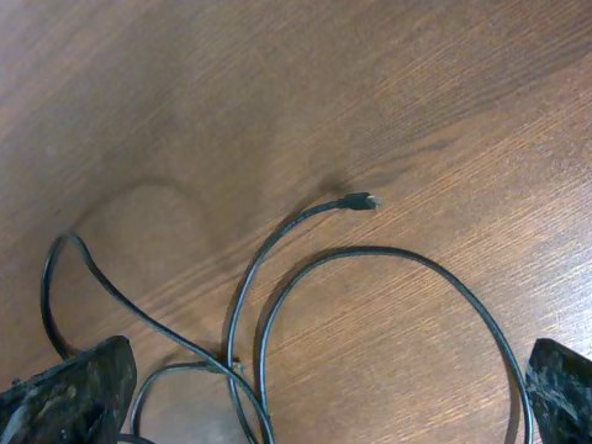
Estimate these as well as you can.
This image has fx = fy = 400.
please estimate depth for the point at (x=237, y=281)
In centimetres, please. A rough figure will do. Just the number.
36
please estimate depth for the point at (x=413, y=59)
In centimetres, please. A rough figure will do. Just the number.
31
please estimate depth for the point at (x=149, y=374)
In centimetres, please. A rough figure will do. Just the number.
40
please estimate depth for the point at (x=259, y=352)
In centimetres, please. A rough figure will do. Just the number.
35
